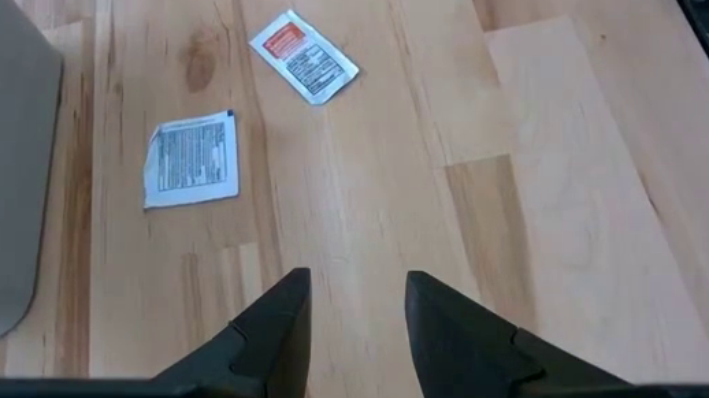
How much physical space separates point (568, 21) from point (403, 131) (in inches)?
4.16

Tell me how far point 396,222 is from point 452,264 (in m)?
0.032

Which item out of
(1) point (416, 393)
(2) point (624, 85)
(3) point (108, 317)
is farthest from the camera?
(2) point (624, 85)

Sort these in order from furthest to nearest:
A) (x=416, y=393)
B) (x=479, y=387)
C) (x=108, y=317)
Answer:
1. (x=108, y=317)
2. (x=416, y=393)
3. (x=479, y=387)

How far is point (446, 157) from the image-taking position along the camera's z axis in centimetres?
21.9

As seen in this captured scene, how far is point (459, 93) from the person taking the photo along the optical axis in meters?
0.230

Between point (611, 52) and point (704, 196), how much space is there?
0.267ft

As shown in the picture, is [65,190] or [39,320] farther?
[65,190]

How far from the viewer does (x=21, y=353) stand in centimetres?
20.1

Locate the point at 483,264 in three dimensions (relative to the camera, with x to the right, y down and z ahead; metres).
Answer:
(0.057, 0.029, 0.199)

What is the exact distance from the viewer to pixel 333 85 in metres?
0.238

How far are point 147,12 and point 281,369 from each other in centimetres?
27.6

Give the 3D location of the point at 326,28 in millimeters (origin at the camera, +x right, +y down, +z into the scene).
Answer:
(-16, -96, 253)

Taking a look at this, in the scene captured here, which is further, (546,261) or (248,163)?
(248,163)

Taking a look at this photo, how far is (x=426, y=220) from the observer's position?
20.8 cm

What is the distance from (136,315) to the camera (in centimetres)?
20.3

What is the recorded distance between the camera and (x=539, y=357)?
0.066 m

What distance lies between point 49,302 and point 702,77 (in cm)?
33.6

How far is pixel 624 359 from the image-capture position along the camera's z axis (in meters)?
0.181

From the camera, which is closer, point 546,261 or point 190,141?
point 546,261

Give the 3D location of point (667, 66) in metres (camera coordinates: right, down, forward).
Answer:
(0.151, -0.064, 0.226)

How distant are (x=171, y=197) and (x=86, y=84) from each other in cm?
9.9

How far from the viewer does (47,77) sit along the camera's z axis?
24.3cm
